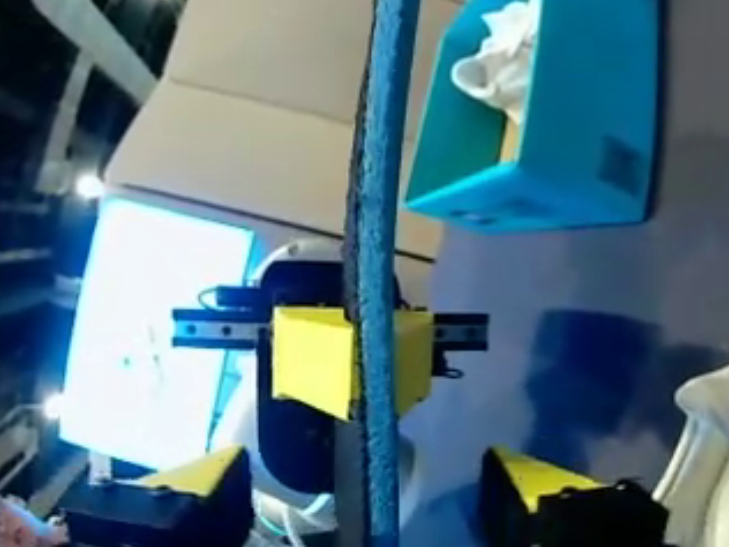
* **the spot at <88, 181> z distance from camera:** 4.84 m
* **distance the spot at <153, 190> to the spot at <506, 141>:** 1.56 m
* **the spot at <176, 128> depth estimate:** 2.01 m
